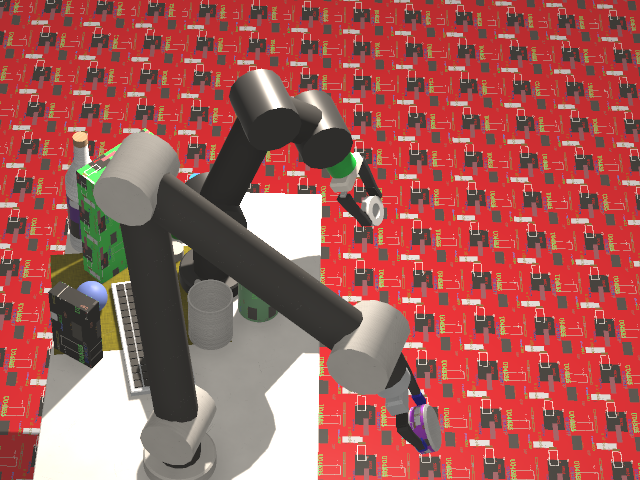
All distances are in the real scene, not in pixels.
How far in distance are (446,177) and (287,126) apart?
164.9 centimetres

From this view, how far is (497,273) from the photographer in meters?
5.101

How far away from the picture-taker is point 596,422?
4758 mm

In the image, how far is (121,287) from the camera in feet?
13.213

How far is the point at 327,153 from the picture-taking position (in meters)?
3.901

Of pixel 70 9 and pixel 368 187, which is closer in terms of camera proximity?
pixel 368 187

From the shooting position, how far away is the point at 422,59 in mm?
5698

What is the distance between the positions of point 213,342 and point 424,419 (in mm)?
688

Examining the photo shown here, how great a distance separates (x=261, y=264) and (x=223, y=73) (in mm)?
2512

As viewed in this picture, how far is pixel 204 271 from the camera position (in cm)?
400.7

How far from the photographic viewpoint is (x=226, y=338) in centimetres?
393.3

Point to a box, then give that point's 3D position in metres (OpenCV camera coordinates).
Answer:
[76, 324], at (-0.480, 0.166, 3.822)

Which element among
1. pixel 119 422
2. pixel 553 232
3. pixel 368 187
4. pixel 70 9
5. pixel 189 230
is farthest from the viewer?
pixel 70 9

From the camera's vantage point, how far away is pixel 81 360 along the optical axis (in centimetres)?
389.5

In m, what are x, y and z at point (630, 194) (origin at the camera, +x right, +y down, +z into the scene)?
(0.852, -0.125, 5.325)

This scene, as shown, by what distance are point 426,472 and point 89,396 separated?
1093 millimetres

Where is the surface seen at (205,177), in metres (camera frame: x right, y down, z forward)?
(-0.232, -0.126, 3.926)

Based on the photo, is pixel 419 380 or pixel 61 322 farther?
pixel 419 380
